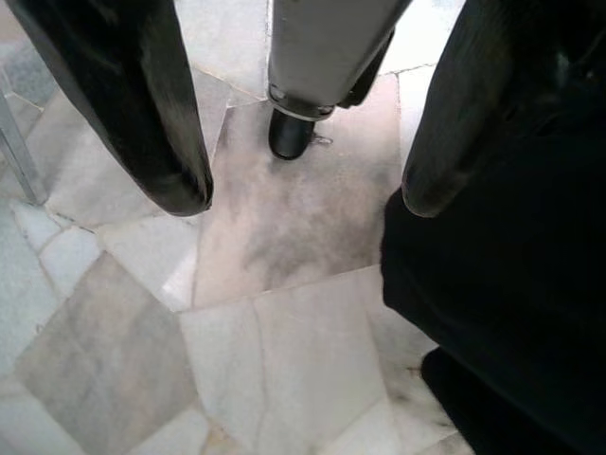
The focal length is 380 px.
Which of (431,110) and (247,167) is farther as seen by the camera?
(247,167)

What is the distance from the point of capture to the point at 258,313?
2.157ft

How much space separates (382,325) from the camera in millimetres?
672

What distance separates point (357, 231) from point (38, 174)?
54.3 centimetres

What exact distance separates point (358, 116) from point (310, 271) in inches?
11.14

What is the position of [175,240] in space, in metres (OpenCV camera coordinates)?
(-0.214, 0.011, 0.643)

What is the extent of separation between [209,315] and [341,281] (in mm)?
237

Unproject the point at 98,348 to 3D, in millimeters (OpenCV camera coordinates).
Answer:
(-348, 198, 645)

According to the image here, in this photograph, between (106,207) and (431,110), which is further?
(106,207)

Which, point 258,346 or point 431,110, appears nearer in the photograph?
point 431,110

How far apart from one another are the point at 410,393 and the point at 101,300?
1.877 feet

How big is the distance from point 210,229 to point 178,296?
0.418ft

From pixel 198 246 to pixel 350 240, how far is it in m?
0.264

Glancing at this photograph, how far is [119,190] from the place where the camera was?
2.078 ft

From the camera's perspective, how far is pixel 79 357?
644 mm

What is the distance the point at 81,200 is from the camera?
2.067 ft

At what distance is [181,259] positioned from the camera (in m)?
0.645

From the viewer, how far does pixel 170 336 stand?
65.1cm

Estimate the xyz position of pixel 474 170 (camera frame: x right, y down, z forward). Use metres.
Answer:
(0.035, -0.013, 0.075)

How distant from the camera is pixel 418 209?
10.4 centimetres

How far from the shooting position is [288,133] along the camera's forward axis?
1.921 ft
